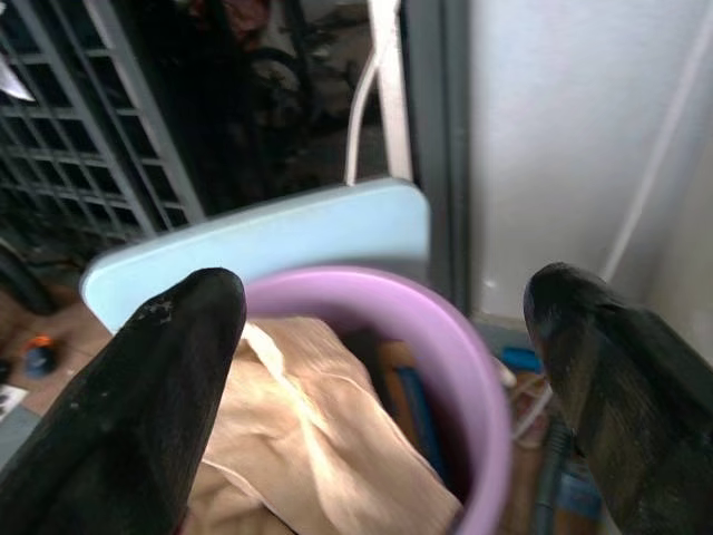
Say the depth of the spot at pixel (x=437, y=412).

about 40 centimeters

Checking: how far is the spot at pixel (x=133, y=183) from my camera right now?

about 115 centimeters

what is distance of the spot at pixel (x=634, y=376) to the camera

about 7 centimeters

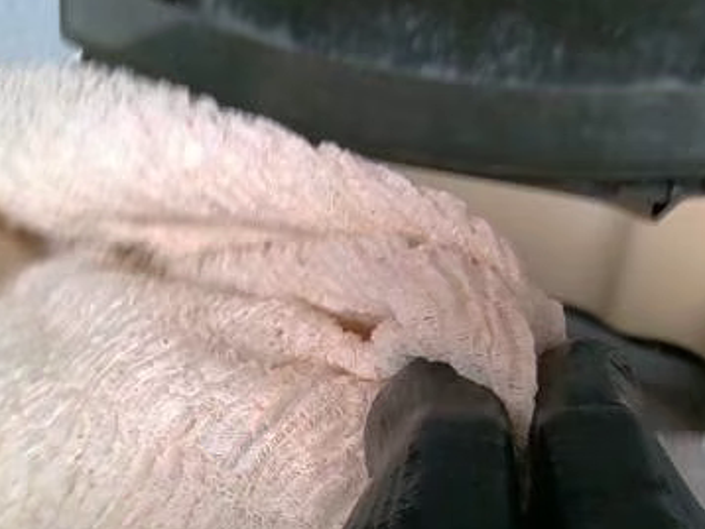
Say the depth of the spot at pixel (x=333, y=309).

about 10 centimeters

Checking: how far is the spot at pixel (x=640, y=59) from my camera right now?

about 41 centimeters

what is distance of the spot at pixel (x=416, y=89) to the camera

about 44 centimeters

